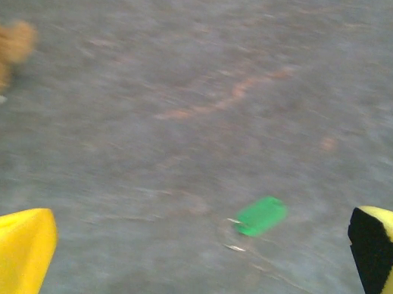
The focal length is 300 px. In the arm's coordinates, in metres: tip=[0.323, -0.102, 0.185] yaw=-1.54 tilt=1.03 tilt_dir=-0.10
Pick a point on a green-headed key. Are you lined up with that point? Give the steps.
Green-headed key: at (260, 215)
Spot straight below the gripper: (162, 269)
Gap right in the picture ~ 0.088 m
Gap up in the picture ~ 0.045 m
Picture right, in the arm's axes = (cos(yaw), sin(yaw)) = (cos(-1.54), sin(-1.54)) = (0.031, -1.000)
Picture up, in the arm's axes = (-sin(yaw), cos(yaw)) = (1.000, 0.031)
Move = gap right * picture right + gap up * picture up = 0.088 * (0.031, -1.000) + 0.045 * (1.000, 0.031) = (0.048, -0.087) m
New position = tip + move = (0.323, -0.102) + (0.048, -0.087) = (0.371, -0.189) m
Length of the move = sqrt(0.048**2 + (-0.087)**2) = 0.099 m
Lined up (within 0.02 m)? 0.099 >= 0.02, so no
